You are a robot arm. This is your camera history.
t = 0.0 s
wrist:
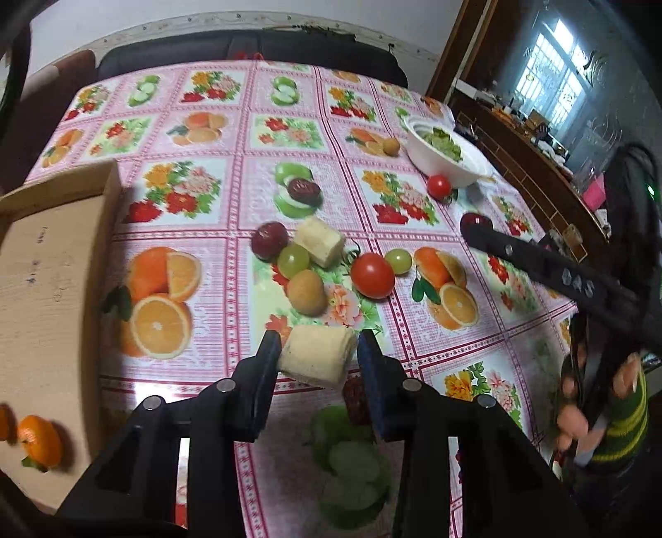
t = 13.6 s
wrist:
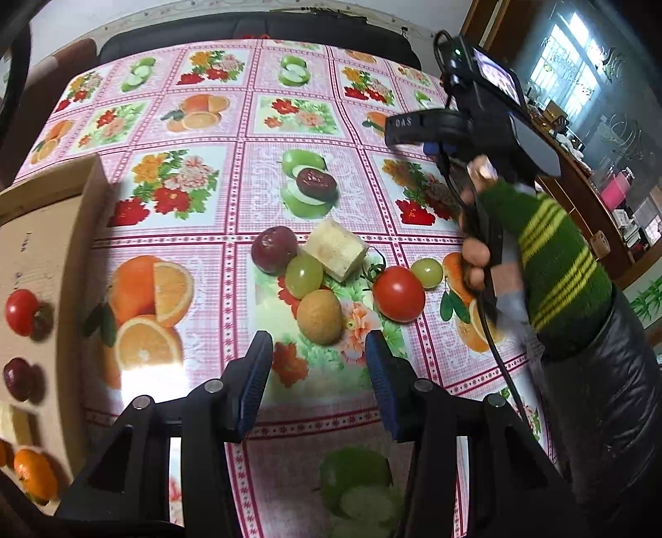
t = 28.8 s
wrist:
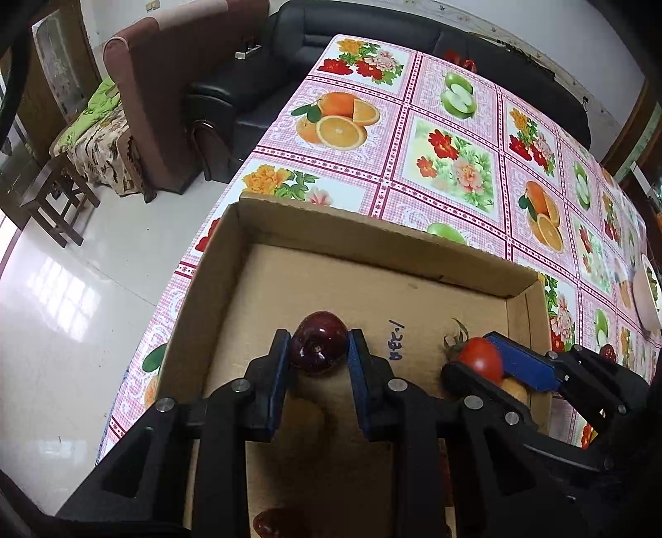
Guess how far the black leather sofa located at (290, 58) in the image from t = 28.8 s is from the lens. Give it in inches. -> 36.3 inches.
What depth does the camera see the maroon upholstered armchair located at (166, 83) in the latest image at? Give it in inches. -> 26.8 inches.
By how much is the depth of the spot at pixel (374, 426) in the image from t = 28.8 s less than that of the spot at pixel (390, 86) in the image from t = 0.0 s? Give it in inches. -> 15.4 inches.
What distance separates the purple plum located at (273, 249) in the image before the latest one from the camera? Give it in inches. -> 5.6 inches.
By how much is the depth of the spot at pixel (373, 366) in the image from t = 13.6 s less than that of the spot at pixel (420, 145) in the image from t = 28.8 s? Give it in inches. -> 4.1 inches.
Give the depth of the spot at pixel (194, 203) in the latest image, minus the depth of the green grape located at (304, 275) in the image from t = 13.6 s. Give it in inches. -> 39.6 inches.
